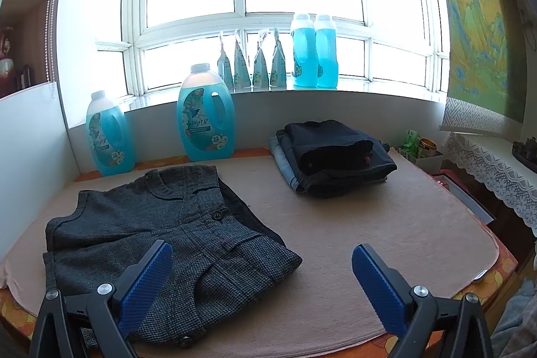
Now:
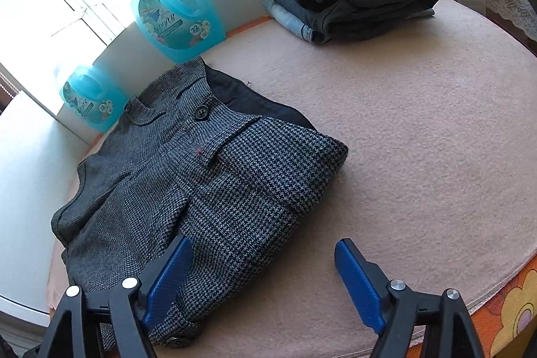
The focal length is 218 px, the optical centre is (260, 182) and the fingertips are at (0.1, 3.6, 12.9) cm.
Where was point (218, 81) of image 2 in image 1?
[227, 195]
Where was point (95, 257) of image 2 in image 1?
[97, 275]
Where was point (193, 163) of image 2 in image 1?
[218, 246]
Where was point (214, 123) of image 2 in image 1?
[228, 226]
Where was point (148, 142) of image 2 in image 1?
[168, 215]
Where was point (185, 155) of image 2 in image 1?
[210, 239]
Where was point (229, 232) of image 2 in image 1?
[239, 284]
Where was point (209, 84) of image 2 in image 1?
[222, 196]
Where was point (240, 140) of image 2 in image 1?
[250, 243]
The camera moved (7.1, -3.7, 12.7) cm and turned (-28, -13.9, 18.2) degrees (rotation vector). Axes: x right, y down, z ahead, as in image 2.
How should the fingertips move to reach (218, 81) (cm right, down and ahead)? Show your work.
In image 1: (227, 195)
Lens distortion: too large to triangulate
Estimated depth ≈ 25.7 cm
Right of the camera ≈ -5.3 cm
Down from the camera ≈ -13.1 cm
Offset = (right, down, depth) - fingertips = (-5.3, -13.1, 25.7) - (0.1, 3.6, 12.9) = (-5.4, -16.7, 12.8) cm
Between the fingers? no
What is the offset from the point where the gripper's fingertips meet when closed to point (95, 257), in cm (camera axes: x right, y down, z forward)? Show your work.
In image 1: (97, 275)
Lens distortion: too large to triangulate
Estimated depth ≈ 20.5 cm
Right of the camera ≈ -20.9 cm
Down from the camera ≈ 9.6 cm
Offset = (right, down, depth) - fingertips = (-20.9, 9.6, 20.5) - (0.1, 3.6, 12.9) = (-21.0, 6.0, 7.6) cm
Between the fingers? no
